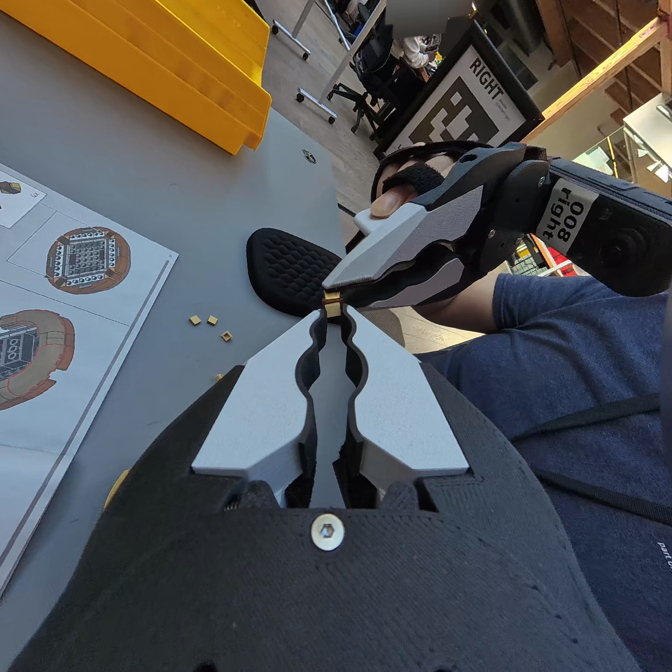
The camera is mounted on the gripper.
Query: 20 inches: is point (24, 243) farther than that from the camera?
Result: no
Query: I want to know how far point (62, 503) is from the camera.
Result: Roughly 6.8 inches from the viewpoint.
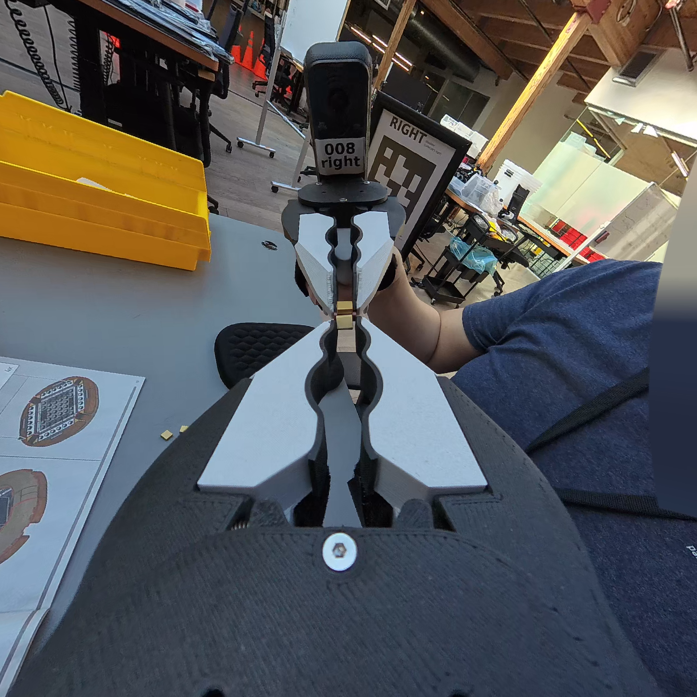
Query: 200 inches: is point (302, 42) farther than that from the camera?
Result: no
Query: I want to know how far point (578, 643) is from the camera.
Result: Roughly 1.6 inches from the viewpoint.
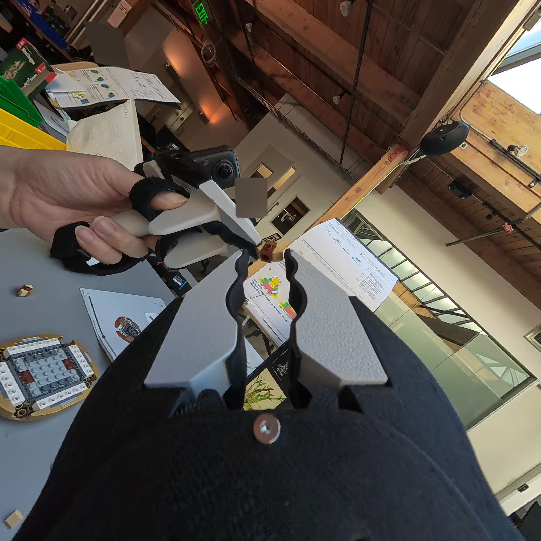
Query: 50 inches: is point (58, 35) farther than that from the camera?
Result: yes
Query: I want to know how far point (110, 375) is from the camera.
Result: Roughly 2.6 inches from the viewpoint.
